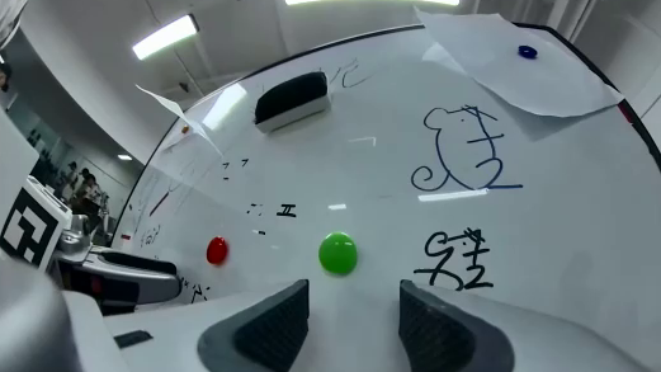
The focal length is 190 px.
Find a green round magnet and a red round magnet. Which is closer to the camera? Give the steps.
Green round magnet: at (338, 255), depth ≈ 13.4 cm
Red round magnet: at (216, 249), depth ≈ 17.0 cm
Compare the depths: 13.4 < 17.0
Answer: green round magnet
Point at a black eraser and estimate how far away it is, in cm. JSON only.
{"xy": [291, 98], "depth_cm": 22.8}
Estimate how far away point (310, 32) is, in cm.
175.5
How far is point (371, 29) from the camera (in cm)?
164.3
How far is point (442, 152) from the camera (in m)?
0.16
